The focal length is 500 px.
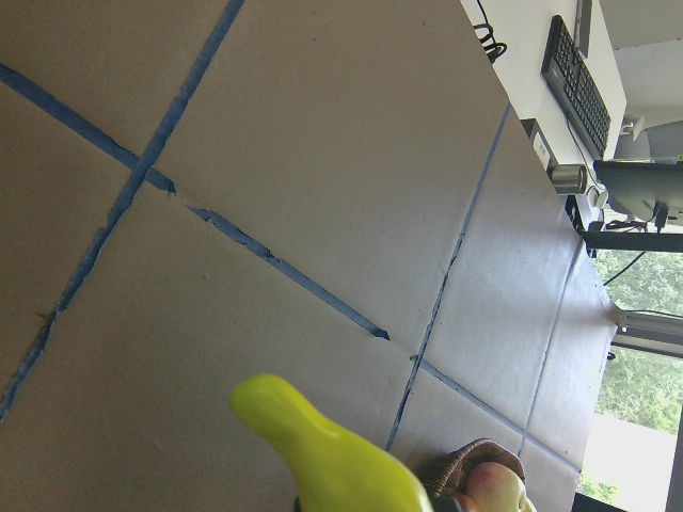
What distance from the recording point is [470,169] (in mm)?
649

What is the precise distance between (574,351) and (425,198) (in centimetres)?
65.5

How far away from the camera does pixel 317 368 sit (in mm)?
469

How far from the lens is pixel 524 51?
944 mm

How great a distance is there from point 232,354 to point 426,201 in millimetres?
298

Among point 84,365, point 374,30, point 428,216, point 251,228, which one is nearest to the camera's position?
point 84,365

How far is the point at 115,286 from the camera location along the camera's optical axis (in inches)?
12.75

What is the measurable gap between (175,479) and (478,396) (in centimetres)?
48.1

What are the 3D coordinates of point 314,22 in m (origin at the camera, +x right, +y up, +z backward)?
(-0.024, 0.204, -0.430)

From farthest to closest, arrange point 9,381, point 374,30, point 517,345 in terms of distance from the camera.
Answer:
1. point 517,345
2. point 374,30
3. point 9,381

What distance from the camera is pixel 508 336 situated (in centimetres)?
78.2

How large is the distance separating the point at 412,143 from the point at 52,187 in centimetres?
36.9

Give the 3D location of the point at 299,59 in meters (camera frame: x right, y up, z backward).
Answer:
(-0.036, 0.169, -0.421)

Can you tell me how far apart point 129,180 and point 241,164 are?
90mm

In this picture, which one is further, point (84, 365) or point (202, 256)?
point (202, 256)

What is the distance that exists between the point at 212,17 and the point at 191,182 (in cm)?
12.1

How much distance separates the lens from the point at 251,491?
423 mm

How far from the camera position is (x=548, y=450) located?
964 mm

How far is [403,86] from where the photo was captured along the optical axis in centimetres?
53.0

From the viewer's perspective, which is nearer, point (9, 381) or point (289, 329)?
point (9, 381)

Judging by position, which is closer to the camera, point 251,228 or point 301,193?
point 251,228

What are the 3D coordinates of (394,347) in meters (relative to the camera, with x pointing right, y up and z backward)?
(0.059, -0.100, -0.558)

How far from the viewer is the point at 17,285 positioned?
0.927 ft
